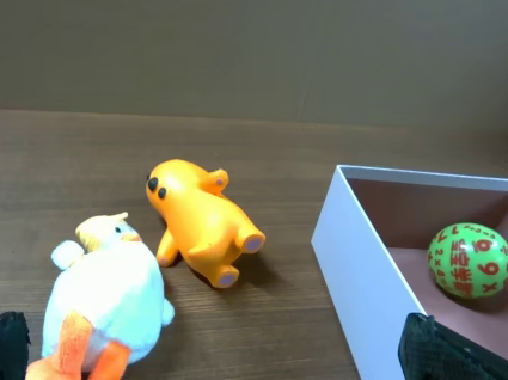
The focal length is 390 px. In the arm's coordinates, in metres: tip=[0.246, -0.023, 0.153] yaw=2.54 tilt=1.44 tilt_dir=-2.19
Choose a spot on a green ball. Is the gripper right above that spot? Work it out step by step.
Green ball: pixel (471, 258)
Where the gripper would land: below the image
Error right in the image ≈ 0.229 m
Error up in the image ≈ 0.177 m
Image right, in the arm's axes = (cos(yaw), sin(yaw)) = (cos(2.54), sin(2.54)) = (-0.824, 0.566)
Image up, in the arm's axes = (-sin(yaw), cos(yaw)) = (-0.566, -0.824)
Move = error right · image right + error up · image up = 0.229 · (-0.824, 0.566) + 0.177 · (-0.566, -0.824) = (-0.289, -0.016) m
Goal = tip + move = (0.246, -0.023) + (-0.289, -0.016) = (-0.043, -0.039) m
Length of the move = √((-0.289)² + (-0.016)²) = 0.289 m
Lined up (within 0.02 m)? 0.289 ≥ 0.02, so no
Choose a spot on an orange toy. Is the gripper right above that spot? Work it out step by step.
Orange toy: pixel (210, 233)
Where the gripper would land: below the image
Error right in the image ≈ 0.011 m
Error up in the image ≈ 0.177 m
Image right, in the arm's axes = (cos(yaw), sin(yaw)) = (cos(2.54), sin(2.54)) = (-0.824, 0.566)
Image up, in the arm's axes = (-sin(yaw), cos(yaw)) = (-0.566, -0.824)
Move = error right · image right + error up · image up = 0.011 · (-0.824, 0.566) + 0.177 · (-0.566, -0.824) = (-0.109, -0.140) m
Goal = tip + move = (0.246, -0.023) + (-0.109, -0.140) = (0.137, -0.163) m
Length of the move = √((-0.109)² + (-0.140)²) = 0.177 m
Lined up (within 0.02 m)? 0.177 ≥ 0.02, so no
